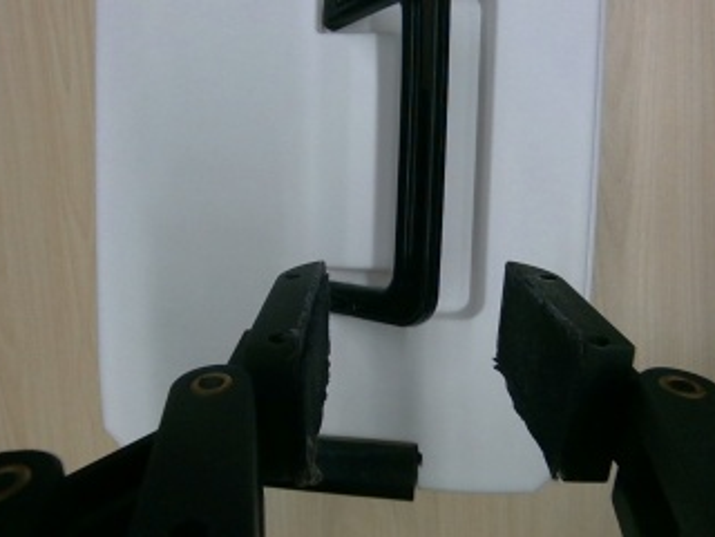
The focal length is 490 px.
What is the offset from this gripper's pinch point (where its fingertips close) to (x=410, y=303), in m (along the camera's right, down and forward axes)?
(0.002, 0.004, 0.029)

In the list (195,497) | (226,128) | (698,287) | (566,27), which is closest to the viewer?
(195,497)

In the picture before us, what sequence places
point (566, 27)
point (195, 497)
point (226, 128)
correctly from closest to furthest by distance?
point (195, 497), point (566, 27), point (226, 128)

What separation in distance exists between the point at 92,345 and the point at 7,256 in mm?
90

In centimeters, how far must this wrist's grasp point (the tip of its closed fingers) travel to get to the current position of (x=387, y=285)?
4.9

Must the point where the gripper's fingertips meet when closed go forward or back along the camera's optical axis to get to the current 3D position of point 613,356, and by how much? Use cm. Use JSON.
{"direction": "back", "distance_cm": 4.1}

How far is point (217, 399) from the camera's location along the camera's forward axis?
0.222ft

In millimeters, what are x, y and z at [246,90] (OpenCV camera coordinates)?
(-38, -62, 168)

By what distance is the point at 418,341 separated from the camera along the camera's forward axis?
0.537 feet

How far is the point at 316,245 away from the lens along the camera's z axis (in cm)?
16.7

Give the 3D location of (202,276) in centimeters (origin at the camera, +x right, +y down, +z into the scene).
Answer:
(-5.5, 0.3, 17.4)

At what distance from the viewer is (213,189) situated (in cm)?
17.1

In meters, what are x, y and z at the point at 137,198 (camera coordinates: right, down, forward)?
(-0.079, -0.025, 0.175)

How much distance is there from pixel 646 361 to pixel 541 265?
187 millimetres

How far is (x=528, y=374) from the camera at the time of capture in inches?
3.56

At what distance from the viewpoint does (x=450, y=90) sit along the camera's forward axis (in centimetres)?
15.5

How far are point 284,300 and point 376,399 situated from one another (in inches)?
3.44

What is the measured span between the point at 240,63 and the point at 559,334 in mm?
141

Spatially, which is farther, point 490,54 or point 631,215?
point 631,215

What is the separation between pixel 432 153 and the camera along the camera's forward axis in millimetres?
138

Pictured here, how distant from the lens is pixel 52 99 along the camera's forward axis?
0.34 meters

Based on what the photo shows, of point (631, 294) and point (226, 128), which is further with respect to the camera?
point (631, 294)

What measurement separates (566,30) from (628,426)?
0.418 ft

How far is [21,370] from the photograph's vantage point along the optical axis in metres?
0.36

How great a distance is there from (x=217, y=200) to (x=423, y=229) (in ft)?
0.25

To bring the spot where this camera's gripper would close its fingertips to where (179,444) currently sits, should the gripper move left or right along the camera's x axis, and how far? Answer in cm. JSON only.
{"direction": "left", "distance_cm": 3.6}

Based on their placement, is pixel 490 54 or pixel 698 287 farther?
pixel 698 287
